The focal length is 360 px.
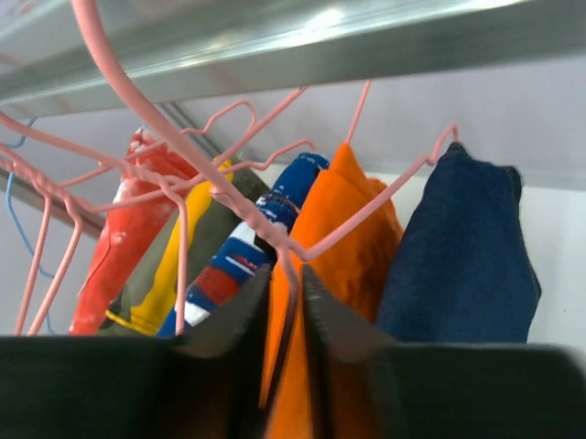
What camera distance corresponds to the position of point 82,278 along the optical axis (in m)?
0.691

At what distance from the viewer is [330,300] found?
0.342 feet

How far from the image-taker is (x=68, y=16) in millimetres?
82

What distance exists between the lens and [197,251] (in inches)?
14.27

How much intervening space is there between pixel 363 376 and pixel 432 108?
53.8cm

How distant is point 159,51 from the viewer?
8.0cm

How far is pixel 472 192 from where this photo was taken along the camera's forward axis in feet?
0.884

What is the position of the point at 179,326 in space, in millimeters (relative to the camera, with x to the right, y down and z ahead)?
(-87, 80, 277)

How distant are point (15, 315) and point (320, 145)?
0.627 metres

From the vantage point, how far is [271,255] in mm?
315

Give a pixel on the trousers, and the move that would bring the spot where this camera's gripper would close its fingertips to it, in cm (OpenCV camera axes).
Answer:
(458, 255), offset (12.0, 0.3, 10.2)

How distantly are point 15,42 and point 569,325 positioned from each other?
540mm

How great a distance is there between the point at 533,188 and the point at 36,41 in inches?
23.37

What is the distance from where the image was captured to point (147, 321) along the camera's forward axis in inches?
13.31

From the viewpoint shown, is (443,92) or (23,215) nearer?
(443,92)

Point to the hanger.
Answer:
(355, 220)

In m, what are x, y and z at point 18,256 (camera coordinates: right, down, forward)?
(-0.466, 0.058, 0.602)

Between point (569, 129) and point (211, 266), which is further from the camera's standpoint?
point (569, 129)
